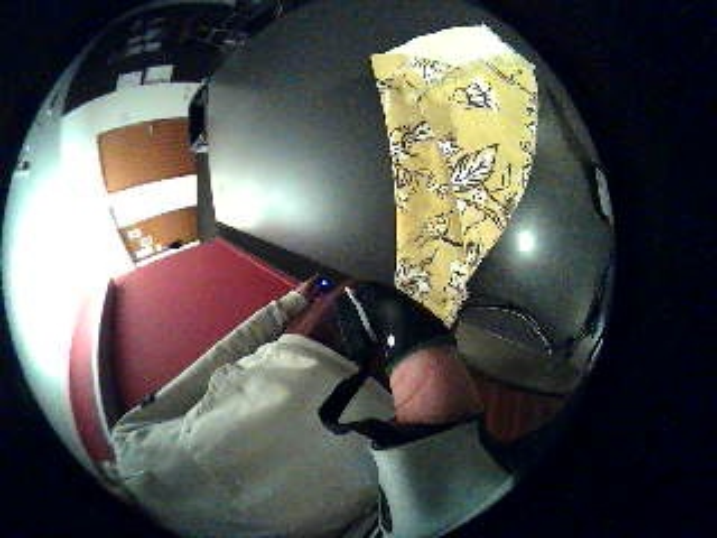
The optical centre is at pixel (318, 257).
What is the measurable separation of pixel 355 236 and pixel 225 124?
546mm

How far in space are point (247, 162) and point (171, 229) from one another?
159.59 inches

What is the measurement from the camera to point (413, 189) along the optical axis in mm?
198

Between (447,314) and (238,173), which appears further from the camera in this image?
(238,173)

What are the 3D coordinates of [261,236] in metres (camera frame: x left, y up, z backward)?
(0.165, 0.061, -0.486)

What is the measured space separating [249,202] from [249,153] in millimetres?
137

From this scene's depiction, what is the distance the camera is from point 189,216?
325.1 cm

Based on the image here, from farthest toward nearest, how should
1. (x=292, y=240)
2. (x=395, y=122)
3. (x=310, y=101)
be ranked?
(x=292, y=240) > (x=310, y=101) > (x=395, y=122)

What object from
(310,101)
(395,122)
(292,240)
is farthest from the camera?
(292,240)

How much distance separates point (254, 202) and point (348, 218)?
0.290 m

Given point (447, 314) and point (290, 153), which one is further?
point (290, 153)

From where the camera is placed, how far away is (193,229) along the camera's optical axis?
11.586 ft

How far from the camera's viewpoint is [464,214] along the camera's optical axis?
6.28 inches

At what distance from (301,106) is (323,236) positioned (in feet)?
0.851

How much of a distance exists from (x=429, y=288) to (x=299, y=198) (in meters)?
0.288

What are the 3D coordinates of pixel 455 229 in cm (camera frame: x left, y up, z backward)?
(-17.2, 3.5, -17.9)

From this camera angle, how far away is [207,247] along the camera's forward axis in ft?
7.389

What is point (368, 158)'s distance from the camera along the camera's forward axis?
0.231 m

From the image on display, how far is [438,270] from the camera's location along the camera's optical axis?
210 mm

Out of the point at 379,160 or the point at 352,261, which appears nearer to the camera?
the point at 379,160

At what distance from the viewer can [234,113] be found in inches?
14.83

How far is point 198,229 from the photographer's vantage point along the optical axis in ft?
11.541

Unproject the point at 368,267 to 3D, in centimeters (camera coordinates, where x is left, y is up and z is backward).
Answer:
(-9.0, -1.9, -30.2)
